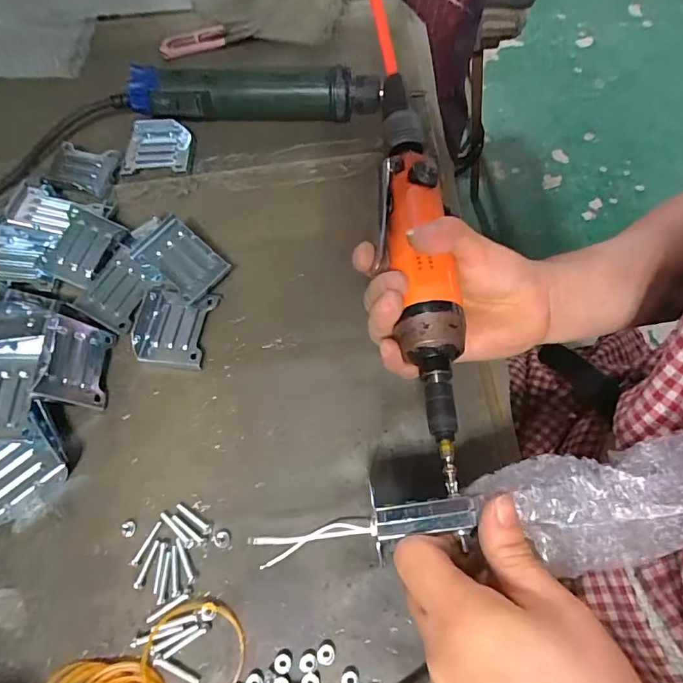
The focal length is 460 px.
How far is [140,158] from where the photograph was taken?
0.411 m

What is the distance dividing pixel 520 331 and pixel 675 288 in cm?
12.8

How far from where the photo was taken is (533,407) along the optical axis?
1.385ft

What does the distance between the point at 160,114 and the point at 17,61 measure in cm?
18.9

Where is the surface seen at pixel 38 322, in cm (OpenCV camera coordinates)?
(-21.1, -1.3, 31.9)

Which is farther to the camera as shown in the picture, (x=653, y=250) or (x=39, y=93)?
(x=39, y=93)

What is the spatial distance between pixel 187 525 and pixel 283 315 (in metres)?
0.155

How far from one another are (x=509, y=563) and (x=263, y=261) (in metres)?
0.270

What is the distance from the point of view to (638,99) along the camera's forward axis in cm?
153.7

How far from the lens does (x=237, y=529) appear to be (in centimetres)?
26.7

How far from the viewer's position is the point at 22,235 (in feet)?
1.188

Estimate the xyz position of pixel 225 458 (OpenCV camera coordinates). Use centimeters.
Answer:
(-7.5, 7.6, 29.0)

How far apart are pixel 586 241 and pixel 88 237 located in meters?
1.304

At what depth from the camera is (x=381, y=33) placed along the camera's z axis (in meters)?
0.407

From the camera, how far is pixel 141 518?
0.275 meters

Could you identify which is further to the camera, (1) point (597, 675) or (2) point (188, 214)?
(2) point (188, 214)

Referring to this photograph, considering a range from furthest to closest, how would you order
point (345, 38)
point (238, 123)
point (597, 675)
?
1. point (345, 38)
2. point (238, 123)
3. point (597, 675)

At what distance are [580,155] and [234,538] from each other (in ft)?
5.080

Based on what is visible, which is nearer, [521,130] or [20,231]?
[20,231]

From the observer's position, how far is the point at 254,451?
0.290 meters

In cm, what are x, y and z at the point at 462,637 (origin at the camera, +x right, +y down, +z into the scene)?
(4.5, 11.0, 16.2)

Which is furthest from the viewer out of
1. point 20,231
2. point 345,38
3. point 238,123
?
point 345,38

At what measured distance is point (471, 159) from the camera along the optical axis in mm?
1279
